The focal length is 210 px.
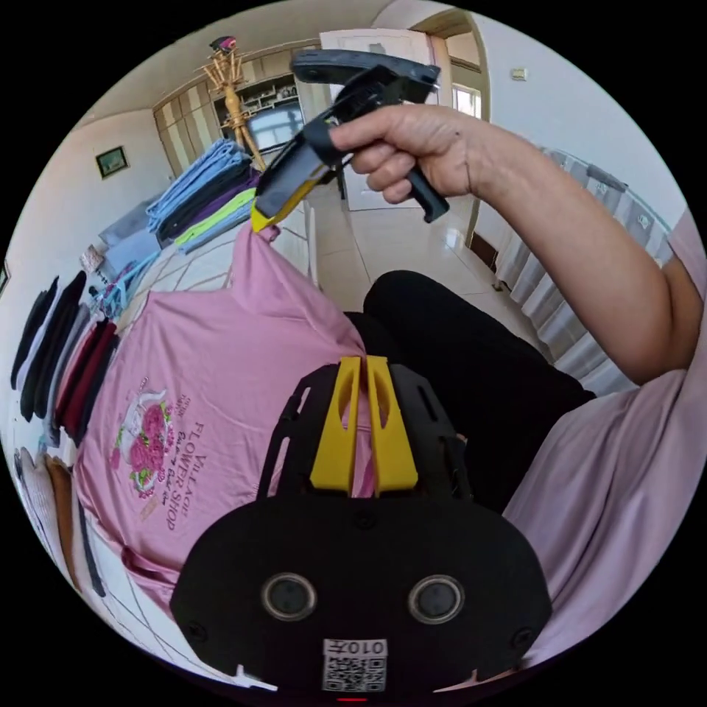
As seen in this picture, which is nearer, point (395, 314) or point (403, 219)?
point (395, 314)

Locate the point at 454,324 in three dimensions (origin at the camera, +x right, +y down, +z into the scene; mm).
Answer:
(139, -52, 272)

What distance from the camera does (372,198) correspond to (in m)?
1.792

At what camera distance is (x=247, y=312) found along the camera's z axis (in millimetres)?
293

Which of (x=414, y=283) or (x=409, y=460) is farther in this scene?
(x=414, y=283)

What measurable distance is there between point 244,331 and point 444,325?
0.941 ft

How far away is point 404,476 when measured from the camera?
0.204 feet

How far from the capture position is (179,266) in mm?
502

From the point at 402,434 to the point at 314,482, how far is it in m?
0.037

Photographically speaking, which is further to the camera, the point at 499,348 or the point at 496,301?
the point at 496,301

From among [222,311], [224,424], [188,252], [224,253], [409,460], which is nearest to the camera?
[409,460]

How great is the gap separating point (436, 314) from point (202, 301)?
42.0cm

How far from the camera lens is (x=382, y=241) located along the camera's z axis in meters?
1.517

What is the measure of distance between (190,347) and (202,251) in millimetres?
474

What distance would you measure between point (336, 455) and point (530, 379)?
27.6cm

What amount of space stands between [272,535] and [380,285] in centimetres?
36.0

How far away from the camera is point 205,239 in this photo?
547 millimetres

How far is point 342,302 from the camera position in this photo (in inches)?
46.03

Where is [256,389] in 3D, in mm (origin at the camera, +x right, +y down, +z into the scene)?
(-121, 34, 236)

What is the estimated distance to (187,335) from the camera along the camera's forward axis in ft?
0.932

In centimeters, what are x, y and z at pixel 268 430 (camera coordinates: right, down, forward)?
(-9.9, 7.8, 21.5)

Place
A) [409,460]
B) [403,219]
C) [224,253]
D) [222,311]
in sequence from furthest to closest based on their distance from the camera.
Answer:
[403,219]
[224,253]
[222,311]
[409,460]

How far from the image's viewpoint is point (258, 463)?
192 millimetres
